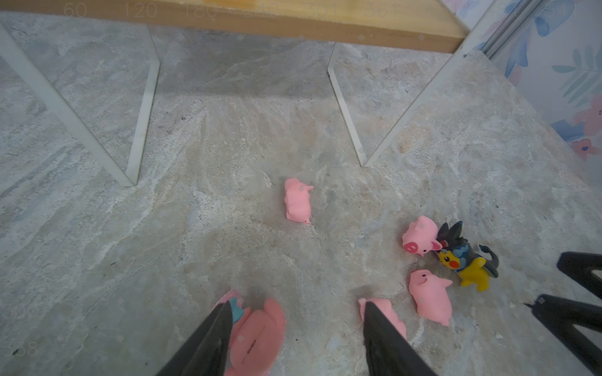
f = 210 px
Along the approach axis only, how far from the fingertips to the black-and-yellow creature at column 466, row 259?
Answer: Roughly 100 mm.
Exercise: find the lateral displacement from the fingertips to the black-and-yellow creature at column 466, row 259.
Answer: Right: 174 mm.
